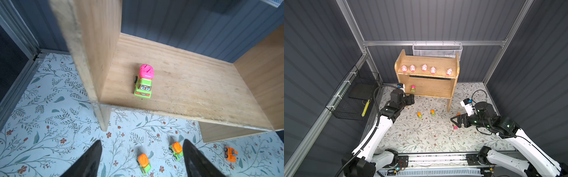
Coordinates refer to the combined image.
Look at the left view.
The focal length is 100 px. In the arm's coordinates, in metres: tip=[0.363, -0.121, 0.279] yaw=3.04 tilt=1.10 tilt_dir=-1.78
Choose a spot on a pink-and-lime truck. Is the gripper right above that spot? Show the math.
Pink-and-lime truck: pixel (144, 81)
Where the gripper would land: (122, 159)
Offset right in the picture ≈ 0.010 m
Offset up in the picture ≈ 0.090 m
Picture right, in the arm's axes = (cos(yaw), sin(yaw)) = (cos(3.04), sin(3.04)) = (-0.995, 0.101)
Picture up, in the arm's axes = (-sin(yaw), cos(yaw)) = (-0.101, -0.995)
Move = offset right * picture right + offset up * picture up = 0.010 * (-0.995, 0.101) + 0.090 * (-0.101, -0.995) = (-0.019, -0.089) m
Goal = tip + move = (0.363, -0.121) + (-0.019, -0.089) = (0.344, -0.210) m
Distance to move = sqrt((-0.019)^2 + (-0.089)^2) = 0.091 m
Lined up (within 0.02 m)? 0.091 >= 0.02, so no
